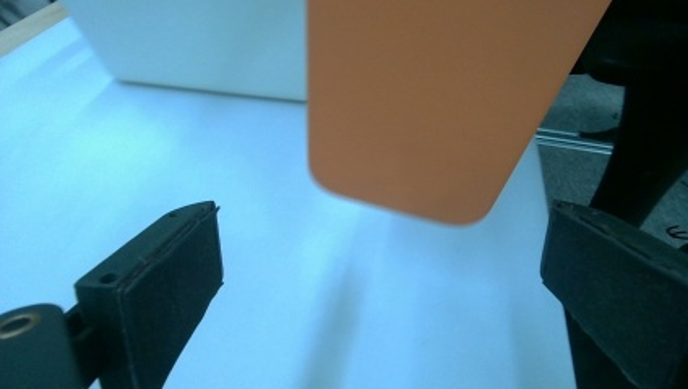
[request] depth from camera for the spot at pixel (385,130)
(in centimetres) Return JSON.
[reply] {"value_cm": 12}
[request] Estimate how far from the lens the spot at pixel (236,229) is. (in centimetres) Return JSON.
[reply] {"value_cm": 22}
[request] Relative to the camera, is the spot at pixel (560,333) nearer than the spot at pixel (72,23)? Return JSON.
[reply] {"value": true}
